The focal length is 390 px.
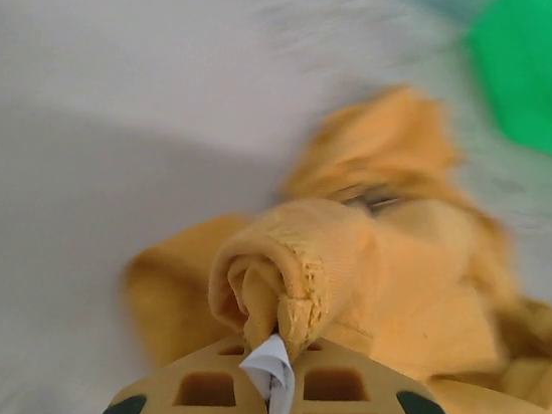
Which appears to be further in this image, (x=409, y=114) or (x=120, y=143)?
(x=409, y=114)

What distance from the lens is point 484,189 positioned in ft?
1.498

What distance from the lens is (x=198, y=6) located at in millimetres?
351

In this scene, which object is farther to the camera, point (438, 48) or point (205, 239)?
point (438, 48)

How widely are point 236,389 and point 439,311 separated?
200 mm

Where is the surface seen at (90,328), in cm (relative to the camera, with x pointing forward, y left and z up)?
(21.5, 10.3, -6.8)

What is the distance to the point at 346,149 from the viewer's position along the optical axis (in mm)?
317

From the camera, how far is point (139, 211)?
0.831 ft

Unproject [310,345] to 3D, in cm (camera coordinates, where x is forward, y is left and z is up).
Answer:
(8.2, -0.7, -2.9)

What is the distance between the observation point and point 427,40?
0.533 metres

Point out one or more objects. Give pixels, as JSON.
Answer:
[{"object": "small white tag", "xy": [270, 363]}]

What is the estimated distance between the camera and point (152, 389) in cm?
6.6

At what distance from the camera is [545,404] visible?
0.790 feet

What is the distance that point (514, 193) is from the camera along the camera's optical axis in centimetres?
48.5

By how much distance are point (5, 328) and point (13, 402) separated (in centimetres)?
3.6

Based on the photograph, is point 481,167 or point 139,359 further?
point 481,167

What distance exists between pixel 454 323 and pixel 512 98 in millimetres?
360

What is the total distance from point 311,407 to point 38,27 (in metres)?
0.313
